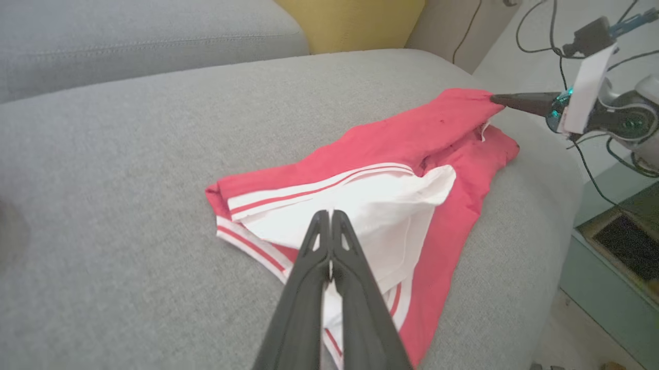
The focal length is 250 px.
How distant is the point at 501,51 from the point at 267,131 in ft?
3.19

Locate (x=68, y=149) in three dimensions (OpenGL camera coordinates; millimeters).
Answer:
(-207, 37, -190)

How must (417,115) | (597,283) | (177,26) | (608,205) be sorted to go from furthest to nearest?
(597,283) > (608,205) > (177,26) > (417,115)

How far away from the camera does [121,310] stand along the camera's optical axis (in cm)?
13.9

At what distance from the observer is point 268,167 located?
228 millimetres

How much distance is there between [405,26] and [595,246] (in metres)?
0.82

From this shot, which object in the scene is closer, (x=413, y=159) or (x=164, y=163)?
(x=164, y=163)

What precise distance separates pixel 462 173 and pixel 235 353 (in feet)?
0.89

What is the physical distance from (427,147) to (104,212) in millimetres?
284

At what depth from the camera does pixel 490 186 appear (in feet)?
1.06

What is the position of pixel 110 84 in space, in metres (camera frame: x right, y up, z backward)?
(-0.234, 0.121, -0.259)

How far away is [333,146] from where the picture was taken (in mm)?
241

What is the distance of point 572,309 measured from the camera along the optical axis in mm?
748

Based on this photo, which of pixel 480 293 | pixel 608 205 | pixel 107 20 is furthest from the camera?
pixel 608 205

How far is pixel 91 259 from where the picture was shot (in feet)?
0.49

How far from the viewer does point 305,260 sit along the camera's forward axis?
7.9 cm

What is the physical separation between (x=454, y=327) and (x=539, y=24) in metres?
0.98

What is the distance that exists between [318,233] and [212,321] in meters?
0.11

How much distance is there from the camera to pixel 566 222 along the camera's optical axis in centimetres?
36.1

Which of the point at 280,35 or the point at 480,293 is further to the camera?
the point at 280,35

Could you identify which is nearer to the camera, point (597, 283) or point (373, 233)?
point (373, 233)

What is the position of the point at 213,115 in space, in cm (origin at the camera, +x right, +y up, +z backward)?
(-11.7, 8.2, -25.4)

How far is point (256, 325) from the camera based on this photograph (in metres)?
0.16
